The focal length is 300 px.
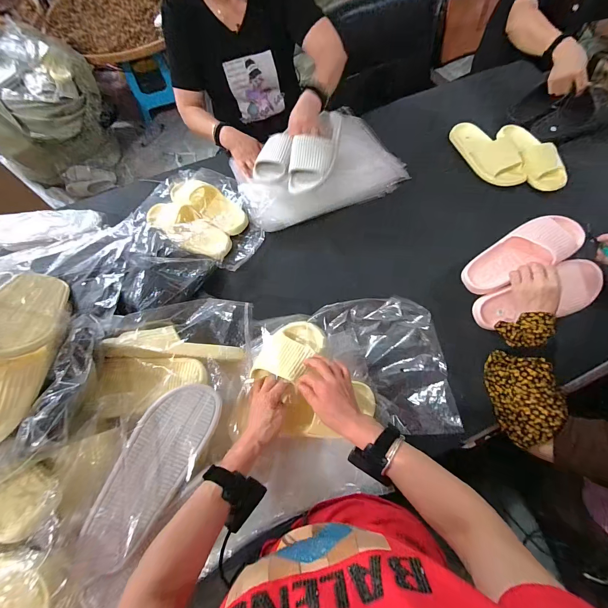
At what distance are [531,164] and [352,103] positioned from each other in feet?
2.664

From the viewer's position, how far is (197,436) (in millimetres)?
480

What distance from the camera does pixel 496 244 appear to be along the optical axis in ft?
2.165

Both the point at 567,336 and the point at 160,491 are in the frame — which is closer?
the point at 160,491

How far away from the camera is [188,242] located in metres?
0.739

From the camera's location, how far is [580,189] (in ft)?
3.496

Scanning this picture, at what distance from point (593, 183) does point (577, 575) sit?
45.69 inches

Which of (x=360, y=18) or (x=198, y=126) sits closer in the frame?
(x=198, y=126)

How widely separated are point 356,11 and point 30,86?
5.251 ft

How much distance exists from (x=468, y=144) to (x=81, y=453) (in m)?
1.153

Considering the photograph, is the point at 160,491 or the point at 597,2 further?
the point at 597,2

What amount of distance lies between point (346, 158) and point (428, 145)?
0.364 metres

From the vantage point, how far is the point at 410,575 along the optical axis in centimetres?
22.1

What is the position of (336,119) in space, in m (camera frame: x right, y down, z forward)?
(0.088, -0.493, 0.802)

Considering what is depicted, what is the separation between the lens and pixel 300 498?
1.770 ft

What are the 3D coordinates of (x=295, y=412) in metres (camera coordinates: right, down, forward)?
(-0.016, 0.212, 0.584)

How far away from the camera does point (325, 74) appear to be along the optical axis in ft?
2.573

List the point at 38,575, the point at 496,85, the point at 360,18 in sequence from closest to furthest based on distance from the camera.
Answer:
the point at 38,575, the point at 496,85, the point at 360,18

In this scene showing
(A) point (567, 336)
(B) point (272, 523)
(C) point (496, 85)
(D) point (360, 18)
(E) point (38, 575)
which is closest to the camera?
(E) point (38, 575)

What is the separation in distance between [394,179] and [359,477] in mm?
740

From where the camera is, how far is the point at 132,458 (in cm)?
44.9

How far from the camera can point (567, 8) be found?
1.142 meters

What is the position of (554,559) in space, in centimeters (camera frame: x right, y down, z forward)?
(61.9, 63.0, 74.0)
